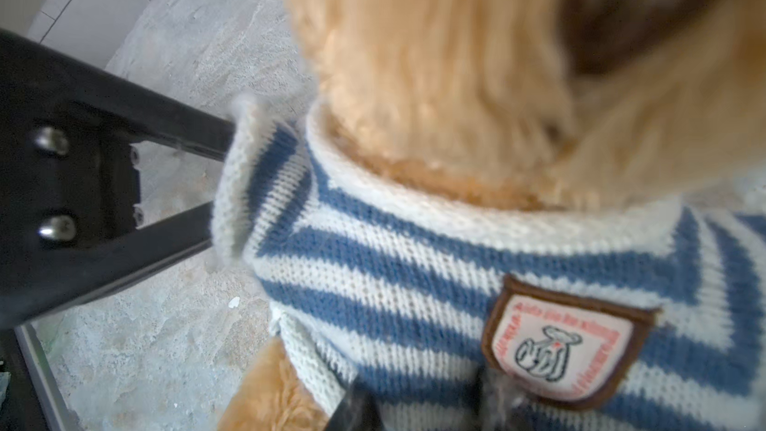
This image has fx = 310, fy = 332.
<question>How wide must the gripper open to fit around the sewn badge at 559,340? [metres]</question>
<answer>0.04 m</answer>
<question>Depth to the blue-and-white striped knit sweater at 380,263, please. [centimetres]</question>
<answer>8 cm</answer>
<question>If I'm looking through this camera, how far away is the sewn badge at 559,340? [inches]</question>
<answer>3 in</answer>
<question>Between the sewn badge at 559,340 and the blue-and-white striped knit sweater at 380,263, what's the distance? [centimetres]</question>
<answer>5 cm</answer>
